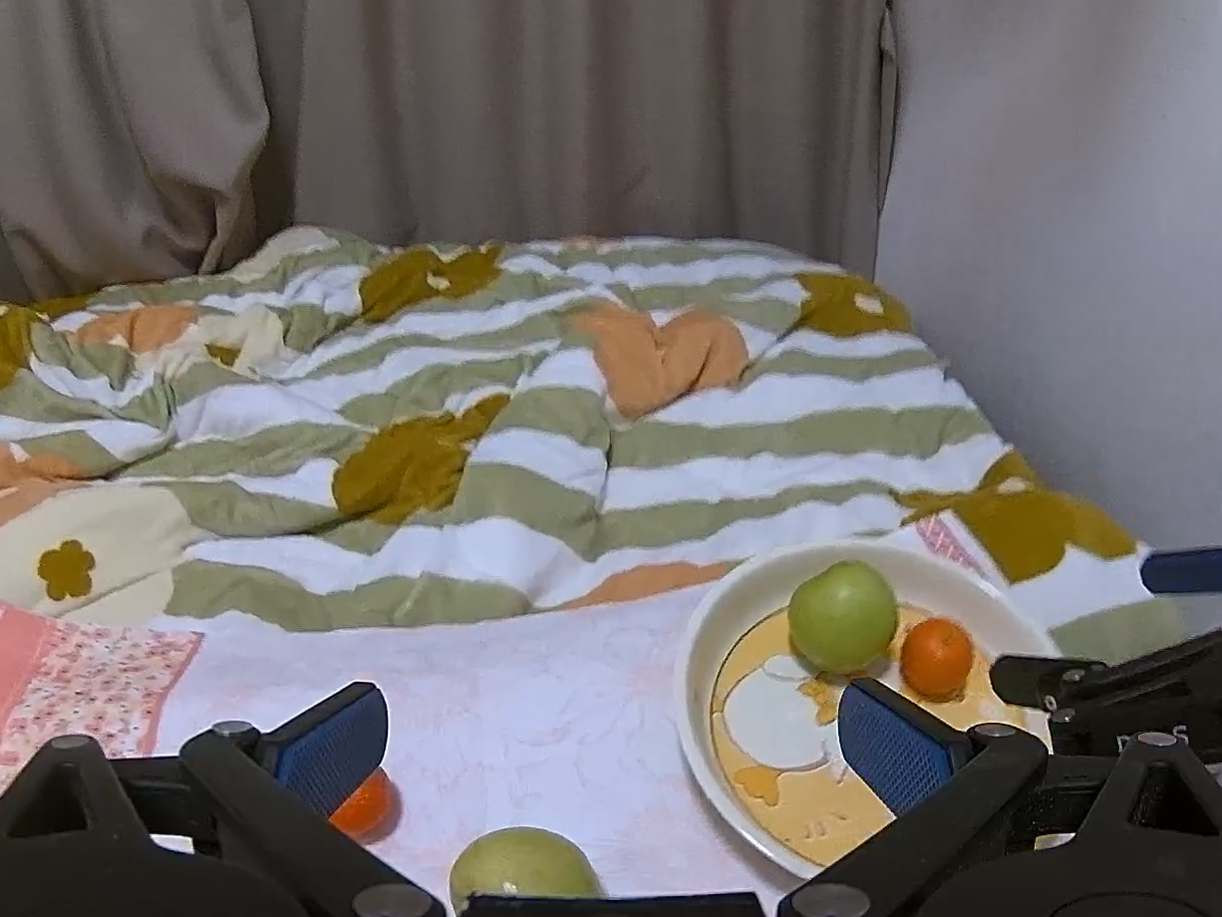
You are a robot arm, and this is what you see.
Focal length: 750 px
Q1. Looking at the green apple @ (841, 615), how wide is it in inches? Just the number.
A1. 2.1

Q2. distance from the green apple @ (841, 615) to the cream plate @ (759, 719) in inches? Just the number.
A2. 2.4

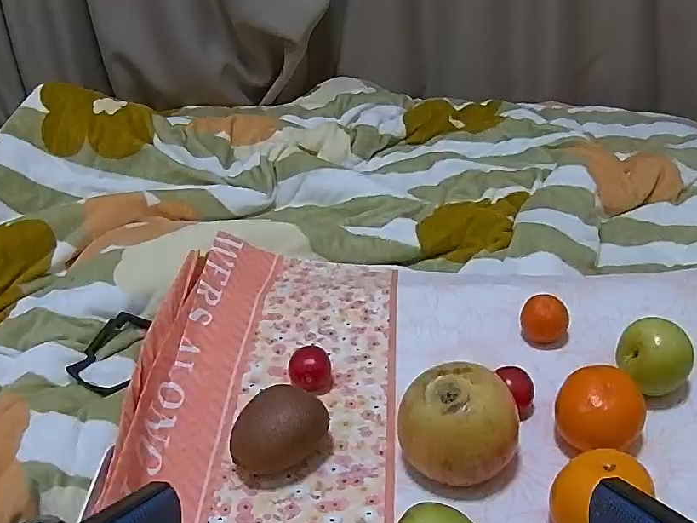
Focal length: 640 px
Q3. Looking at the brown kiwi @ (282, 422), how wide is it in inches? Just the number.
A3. 2.4

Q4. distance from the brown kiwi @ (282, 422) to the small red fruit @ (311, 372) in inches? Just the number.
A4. 2.6

